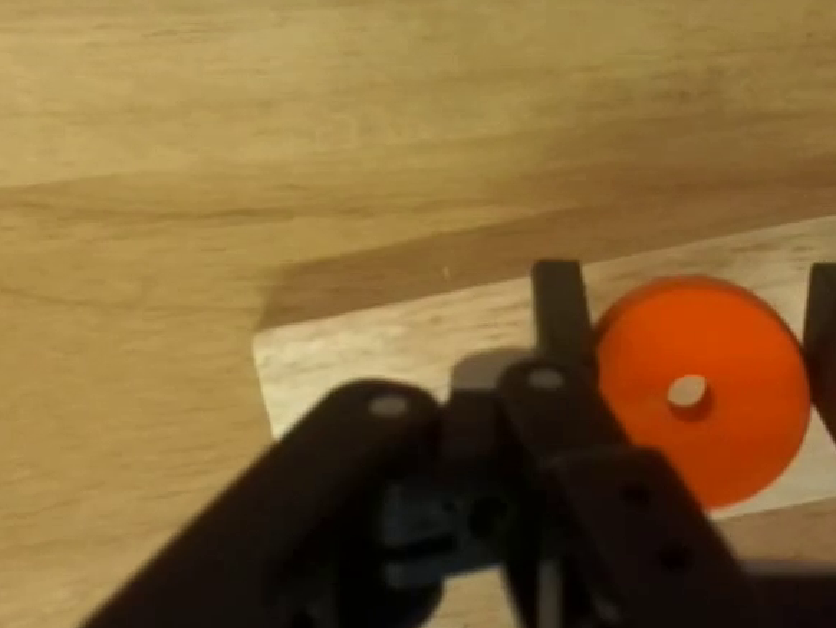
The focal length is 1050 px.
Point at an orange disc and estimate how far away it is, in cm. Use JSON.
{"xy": [707, 407], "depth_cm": 17.1}
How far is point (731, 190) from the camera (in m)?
0.20
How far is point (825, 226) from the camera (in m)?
0.20
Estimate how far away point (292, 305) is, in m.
0.21
